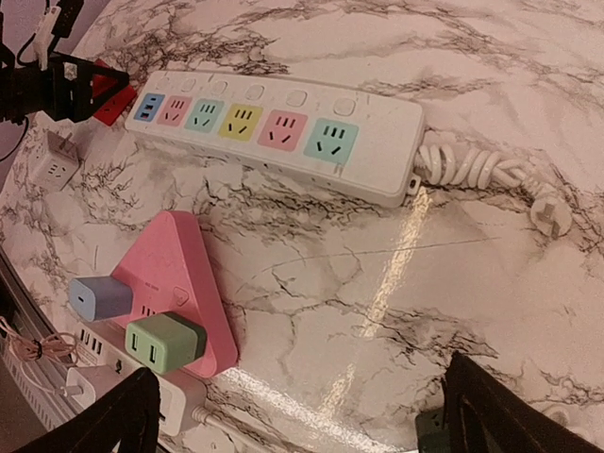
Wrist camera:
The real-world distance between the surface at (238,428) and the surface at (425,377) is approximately 0.155m.
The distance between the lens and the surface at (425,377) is 0.202m.
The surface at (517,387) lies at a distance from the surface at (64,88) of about 0.497m.
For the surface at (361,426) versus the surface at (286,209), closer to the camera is the surface at (361,426).
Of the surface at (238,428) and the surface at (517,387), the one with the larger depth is the surface at (238,428).
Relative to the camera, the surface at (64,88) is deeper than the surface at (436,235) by 0.046m.
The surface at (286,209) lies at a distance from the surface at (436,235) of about 0.120m.
